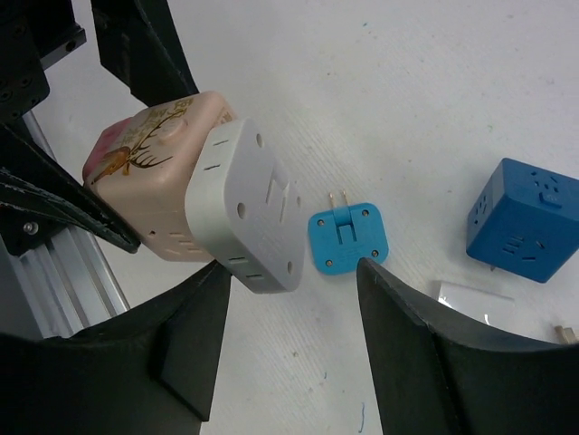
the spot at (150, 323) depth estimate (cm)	8.0
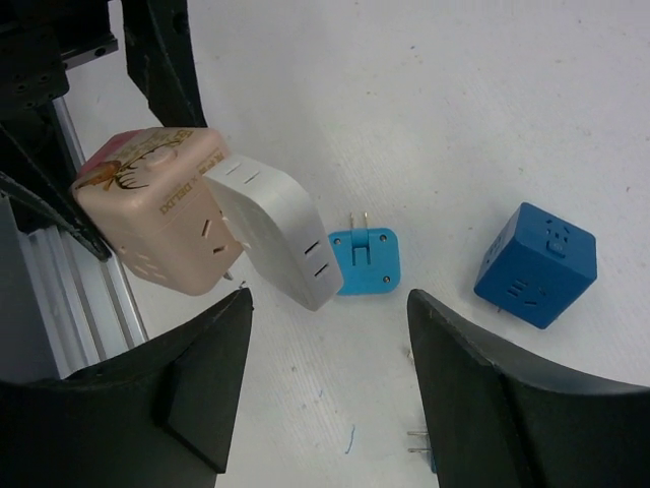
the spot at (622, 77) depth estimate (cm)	35.8
